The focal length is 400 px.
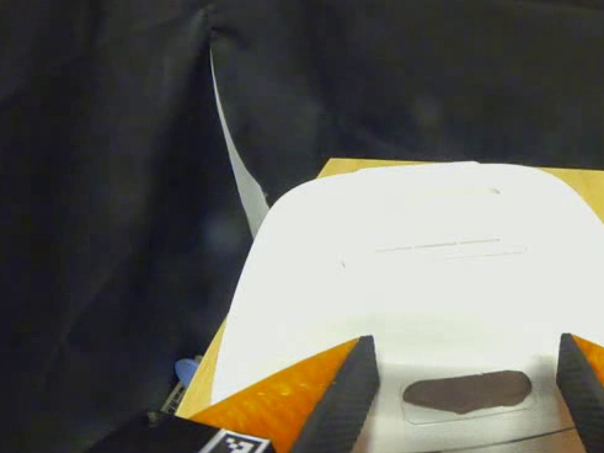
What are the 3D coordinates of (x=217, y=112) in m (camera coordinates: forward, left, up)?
(0.879, 0.215, 0.284)

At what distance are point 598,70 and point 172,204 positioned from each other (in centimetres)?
87.2

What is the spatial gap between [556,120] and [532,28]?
198mm

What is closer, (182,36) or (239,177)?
(182,36)

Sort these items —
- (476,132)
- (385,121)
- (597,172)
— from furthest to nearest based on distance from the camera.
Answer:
(385,121), (476,132), (597,172)

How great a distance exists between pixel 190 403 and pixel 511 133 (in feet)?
2.286

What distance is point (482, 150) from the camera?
26.73 inches

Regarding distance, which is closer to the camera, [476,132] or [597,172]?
[597,172]

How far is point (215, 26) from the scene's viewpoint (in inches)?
30.14

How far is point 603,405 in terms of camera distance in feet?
0.263

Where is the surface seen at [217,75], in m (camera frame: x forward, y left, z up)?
(0.848, 0.223, 0.374)

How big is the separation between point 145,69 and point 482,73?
640 mm

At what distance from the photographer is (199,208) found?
89.5 cm

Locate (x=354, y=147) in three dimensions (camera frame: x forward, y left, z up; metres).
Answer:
(0.824, -0.109, 0.192)

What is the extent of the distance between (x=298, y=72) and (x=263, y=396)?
76.8cm

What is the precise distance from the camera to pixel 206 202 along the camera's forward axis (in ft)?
2.983

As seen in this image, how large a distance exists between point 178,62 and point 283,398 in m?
0.803

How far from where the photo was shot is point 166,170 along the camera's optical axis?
0.788m

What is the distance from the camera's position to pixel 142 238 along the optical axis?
755 mm

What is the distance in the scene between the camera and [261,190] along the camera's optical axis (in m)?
1.023

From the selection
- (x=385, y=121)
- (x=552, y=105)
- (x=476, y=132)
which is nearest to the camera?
(x=552, y=105)

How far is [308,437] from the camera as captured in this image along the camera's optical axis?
9.7 centimetres

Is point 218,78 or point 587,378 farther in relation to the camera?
point 218,78
